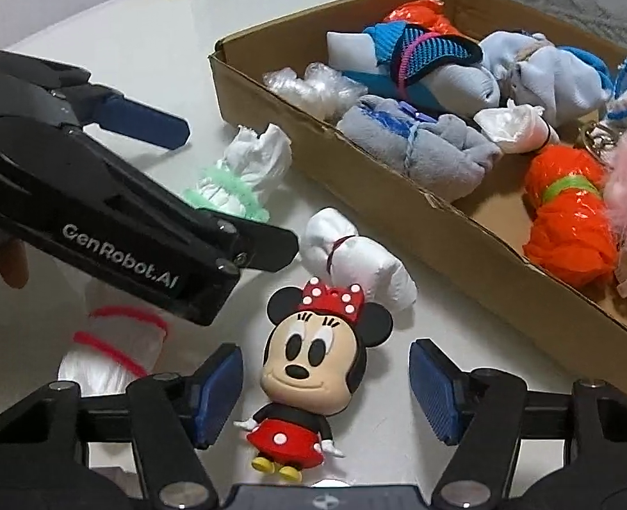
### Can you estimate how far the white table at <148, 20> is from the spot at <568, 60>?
38.2 cm

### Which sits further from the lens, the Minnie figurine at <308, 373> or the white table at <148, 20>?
the white table

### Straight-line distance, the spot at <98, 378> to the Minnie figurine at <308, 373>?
6.5 cm

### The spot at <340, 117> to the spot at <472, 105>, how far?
7.1 cm

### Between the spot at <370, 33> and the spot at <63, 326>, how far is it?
22.3 cm

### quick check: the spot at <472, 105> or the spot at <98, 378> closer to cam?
the spot at <98, 378>

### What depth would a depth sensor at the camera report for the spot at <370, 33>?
25.4 cm

